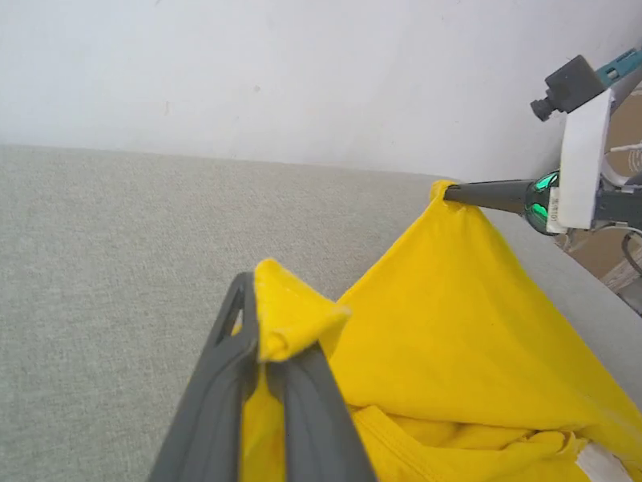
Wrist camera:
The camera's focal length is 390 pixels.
Is it pixel x=44, y=96 or the small pale sticker at x=553, y=204 that's farther from the camera? Reply in plain English. -> Pixel x=44, y=96.
Judging by depth only, is pixel x=567, y=436 nearer to the viewer than pixel x=35, y=466? Answer yes or no. -> no
Which has the lower depth value, pixel x=423, y=235 or pixel x=101, y=395? Reply in plain English. -> Pixel x=101, y=395 sits closer.
